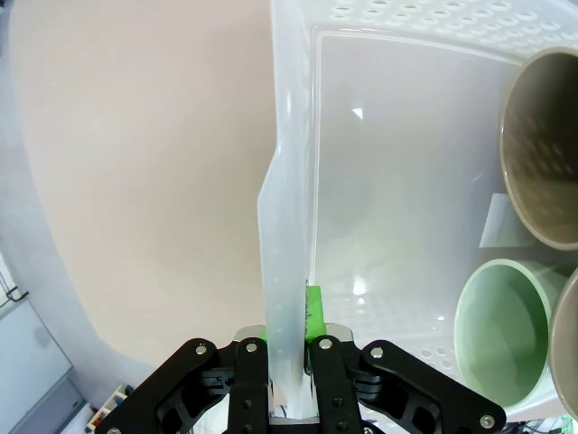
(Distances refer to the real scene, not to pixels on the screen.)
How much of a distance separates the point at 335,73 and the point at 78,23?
0.918 feet

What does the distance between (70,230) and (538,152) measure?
509mm

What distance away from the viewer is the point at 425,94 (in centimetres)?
18.3

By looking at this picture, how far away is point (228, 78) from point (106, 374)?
3.574 meters

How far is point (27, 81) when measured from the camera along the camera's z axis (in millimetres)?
301

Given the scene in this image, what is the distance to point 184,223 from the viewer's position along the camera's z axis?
1.002ft

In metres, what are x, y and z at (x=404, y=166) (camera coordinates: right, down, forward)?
(0.076, -0.036, 0.204)

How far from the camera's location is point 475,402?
0.074m

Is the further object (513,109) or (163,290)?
(163,290)

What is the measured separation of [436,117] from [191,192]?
0.692 feet

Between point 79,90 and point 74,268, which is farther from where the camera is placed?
point 74,268

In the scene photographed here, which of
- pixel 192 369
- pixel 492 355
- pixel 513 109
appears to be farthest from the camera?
pixel 492 355

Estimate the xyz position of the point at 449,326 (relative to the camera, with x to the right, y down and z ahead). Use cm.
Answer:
(13.7, 9.0, 24.7)

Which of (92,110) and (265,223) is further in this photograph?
(92,110)

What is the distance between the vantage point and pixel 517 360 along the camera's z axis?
0.489 ft

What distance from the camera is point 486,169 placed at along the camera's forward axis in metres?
0.195

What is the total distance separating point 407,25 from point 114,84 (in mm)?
258

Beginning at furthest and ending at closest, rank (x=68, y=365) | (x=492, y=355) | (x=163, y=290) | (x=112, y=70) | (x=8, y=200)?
(x=68, y=365) > (x=8, y=200) > (x=163, y=290) > (x=112, y=70) > (x=492, y=355)

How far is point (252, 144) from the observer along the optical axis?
0.248 meters

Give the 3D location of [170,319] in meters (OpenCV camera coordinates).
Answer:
(-0.150, 0.124, 0.383)

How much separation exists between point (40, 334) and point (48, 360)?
0.381 meters

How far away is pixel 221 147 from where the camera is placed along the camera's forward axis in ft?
0.845

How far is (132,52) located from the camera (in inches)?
9.56
